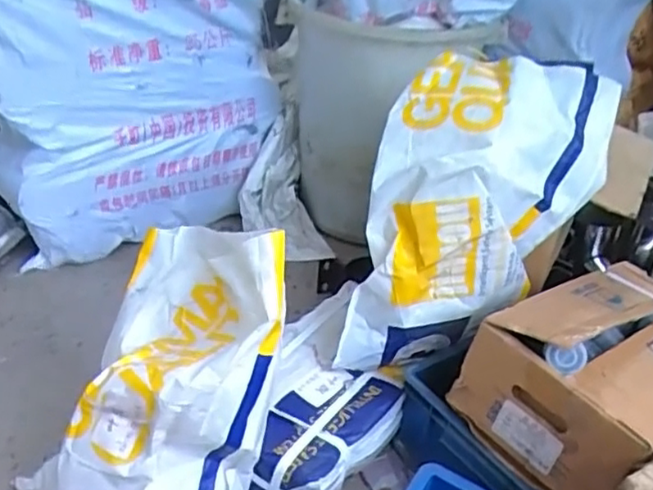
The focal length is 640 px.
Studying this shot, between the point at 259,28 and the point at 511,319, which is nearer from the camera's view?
the point at 511,319

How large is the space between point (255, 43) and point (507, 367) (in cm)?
93.2

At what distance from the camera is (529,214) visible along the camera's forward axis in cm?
84.0

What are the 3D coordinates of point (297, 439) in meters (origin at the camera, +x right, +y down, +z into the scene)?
(-0.037, 0.246, 0.810)

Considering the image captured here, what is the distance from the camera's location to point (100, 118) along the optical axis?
116.7 centimetres

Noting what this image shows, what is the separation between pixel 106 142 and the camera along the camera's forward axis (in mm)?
1215

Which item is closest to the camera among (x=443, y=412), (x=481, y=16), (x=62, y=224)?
(x=443, y=412)

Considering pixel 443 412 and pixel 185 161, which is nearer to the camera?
pixel 443 412

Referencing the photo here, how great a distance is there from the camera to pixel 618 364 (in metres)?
0.74

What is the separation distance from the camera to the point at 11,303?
1.22 m

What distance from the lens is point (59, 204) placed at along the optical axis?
4.066 ft

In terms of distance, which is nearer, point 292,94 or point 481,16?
point 481,16

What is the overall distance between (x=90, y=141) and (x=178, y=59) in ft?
0.76

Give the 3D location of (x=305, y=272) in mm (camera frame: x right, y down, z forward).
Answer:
(-43, 55, 1279)

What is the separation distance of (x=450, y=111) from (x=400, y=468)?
19.87 inches

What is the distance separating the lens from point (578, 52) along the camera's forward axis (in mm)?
1161

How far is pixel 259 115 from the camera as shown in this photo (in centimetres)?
146.6

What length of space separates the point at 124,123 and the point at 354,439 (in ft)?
2.43

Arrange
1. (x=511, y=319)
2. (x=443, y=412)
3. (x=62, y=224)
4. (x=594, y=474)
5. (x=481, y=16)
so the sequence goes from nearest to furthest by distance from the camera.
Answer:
(x=594, y=474) < (x=511, y=319) < (x=443, y=412) < (x=481, y=16) < (x=62, y=224)

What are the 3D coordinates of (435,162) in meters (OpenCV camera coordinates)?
(0.137, -0.104, 0.808)

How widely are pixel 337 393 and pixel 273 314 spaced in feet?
0.79

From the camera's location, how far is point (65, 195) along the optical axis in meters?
1.22

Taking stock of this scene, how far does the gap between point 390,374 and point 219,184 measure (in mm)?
594
